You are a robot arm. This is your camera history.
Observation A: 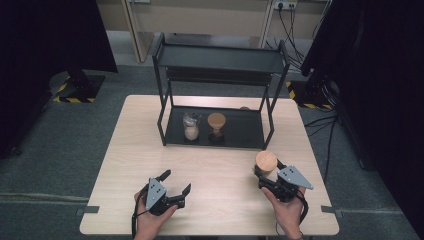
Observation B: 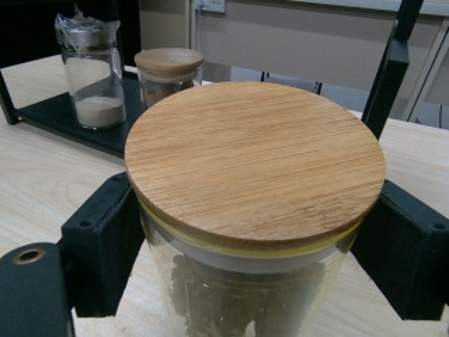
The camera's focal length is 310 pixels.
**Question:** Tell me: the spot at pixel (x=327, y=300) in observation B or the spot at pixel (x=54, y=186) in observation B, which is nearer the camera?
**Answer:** The spot at pixel (x=327, y=300) in observation B is closest.

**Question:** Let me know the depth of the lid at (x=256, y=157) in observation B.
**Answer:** The camera is 0.065 m from the lid at (x=256, y=157) in observation B.

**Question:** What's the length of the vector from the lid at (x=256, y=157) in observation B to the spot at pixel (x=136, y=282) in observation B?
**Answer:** About 0.167 m.

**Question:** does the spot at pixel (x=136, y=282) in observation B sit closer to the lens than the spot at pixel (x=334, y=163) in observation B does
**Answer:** nope

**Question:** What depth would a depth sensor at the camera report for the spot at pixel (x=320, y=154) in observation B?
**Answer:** I'd say 0.067 m.

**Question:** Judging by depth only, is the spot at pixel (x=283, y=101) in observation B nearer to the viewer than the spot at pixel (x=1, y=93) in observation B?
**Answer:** yep

